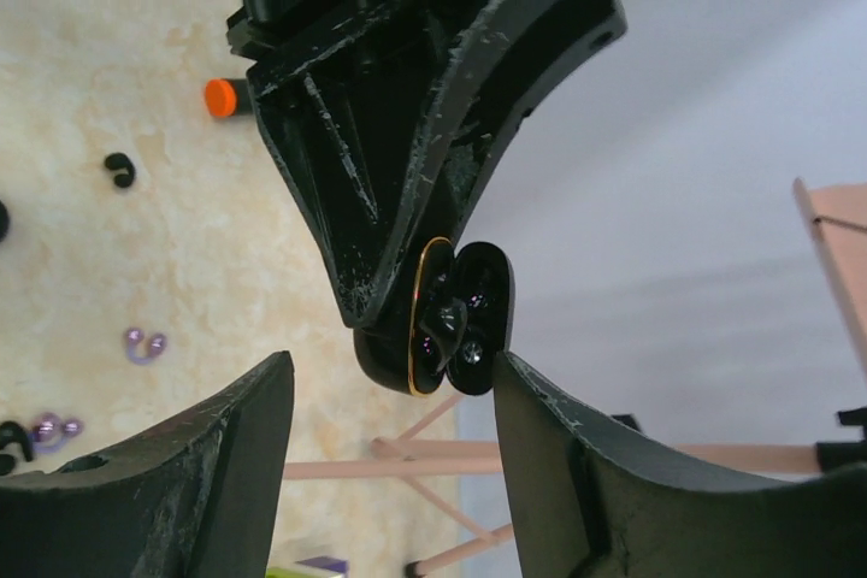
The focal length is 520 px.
[request] Work out how far left or right the black earbud at pixel column 9, row 434 is from the claw.
[reply] Close to 24.1cm to the left.
[request] How far should the end effector advance along its axis to be level with the black earbud at pixel column 9, row 434?
[reply] About 5.7cm.
